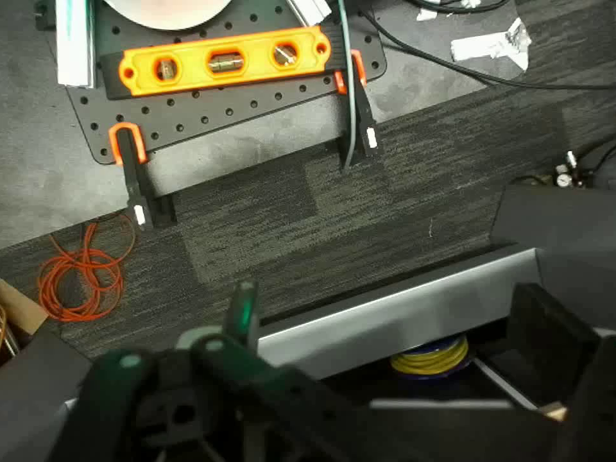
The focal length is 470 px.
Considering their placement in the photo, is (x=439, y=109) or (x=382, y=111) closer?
(x=382, y=111)

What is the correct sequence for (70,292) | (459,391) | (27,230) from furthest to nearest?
1. (70,292)
2. (459,391)
3. (27,230)

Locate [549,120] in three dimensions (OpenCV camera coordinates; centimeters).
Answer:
(73.8, -33.7, 146.0)

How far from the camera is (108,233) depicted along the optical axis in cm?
138.5

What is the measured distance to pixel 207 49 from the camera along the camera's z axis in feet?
1.424

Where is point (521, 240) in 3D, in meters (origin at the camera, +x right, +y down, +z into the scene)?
(0.600, 0.026, 1.336)

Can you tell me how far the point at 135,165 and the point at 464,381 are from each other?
112.4 cm

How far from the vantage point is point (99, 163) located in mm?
458

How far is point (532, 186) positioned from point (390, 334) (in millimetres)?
594

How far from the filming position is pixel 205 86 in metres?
0.447

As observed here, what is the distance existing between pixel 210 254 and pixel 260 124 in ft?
3.299

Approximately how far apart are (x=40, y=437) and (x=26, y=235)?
2.826 feet

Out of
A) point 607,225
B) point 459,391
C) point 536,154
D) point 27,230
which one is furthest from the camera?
point 536,154

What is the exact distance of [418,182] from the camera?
1.467 meters

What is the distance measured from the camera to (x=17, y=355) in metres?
1.251

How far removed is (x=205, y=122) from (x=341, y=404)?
41.6 centimetres

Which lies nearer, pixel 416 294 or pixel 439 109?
pixel 416 294

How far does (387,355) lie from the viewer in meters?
1.281

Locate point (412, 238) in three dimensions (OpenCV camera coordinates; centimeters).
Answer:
(33.1, 2.4, 149.7)

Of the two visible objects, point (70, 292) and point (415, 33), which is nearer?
point (415, 33)

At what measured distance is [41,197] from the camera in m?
0.463

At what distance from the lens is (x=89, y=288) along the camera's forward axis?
1.397 m

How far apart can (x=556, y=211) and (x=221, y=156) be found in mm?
1048
